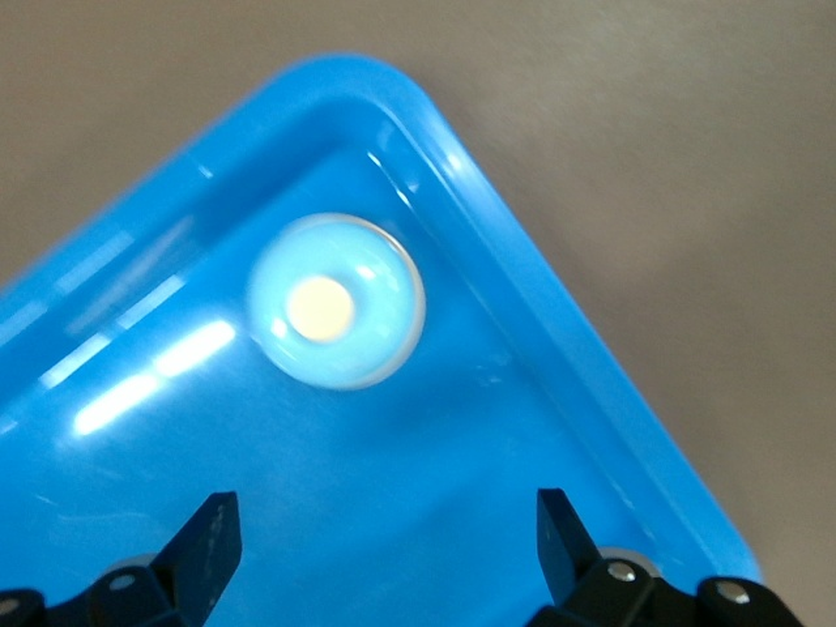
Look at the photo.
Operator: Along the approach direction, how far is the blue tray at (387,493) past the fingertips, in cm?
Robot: 4.1 cm
